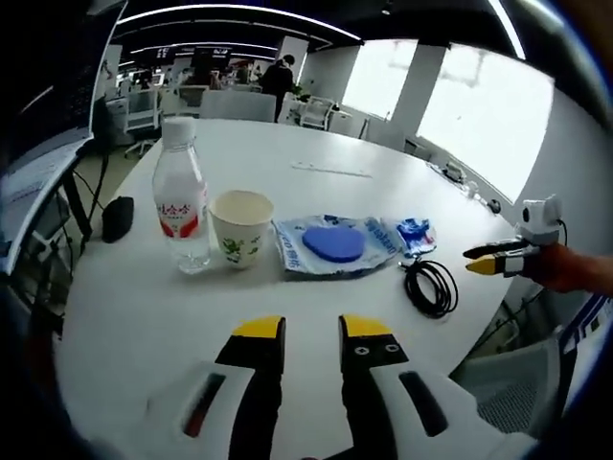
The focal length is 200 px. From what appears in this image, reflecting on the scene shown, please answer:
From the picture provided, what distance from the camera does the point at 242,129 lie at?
75.9 cm

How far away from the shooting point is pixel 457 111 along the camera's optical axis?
73.85 inches

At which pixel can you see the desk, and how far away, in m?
[316,172], 0.551 m

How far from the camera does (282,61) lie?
2.048m

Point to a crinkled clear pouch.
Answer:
(296, 255)

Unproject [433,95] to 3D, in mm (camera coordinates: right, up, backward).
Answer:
(1788, 1972, -2113)

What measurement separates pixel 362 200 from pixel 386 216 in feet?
0.234

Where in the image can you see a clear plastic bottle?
(182, 206)

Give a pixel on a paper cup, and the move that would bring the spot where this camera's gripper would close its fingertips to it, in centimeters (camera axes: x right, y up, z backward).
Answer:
[240,227], offset (-6.9, 5.2, -7.0)

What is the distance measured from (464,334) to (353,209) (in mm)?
345

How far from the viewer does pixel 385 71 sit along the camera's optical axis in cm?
282.1

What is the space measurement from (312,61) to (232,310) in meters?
6.505

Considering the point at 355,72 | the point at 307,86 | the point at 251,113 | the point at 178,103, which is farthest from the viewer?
the point at 307,86

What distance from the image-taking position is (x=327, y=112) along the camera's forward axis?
3135 millimetres

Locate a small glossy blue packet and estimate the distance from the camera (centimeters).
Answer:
(416, 231), 39.8 centimeters

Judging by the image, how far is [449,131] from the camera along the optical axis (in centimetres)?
207.7

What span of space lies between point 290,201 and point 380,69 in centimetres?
421.0

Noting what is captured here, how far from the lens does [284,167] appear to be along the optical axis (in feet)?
1.722

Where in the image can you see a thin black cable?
[430, 287]

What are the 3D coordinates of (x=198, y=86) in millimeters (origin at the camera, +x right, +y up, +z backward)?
(-1368, 1705, -1697)

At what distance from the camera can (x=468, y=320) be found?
25.8 cm

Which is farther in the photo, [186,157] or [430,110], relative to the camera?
[430,110]

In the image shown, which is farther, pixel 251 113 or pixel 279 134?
pixel 251 113
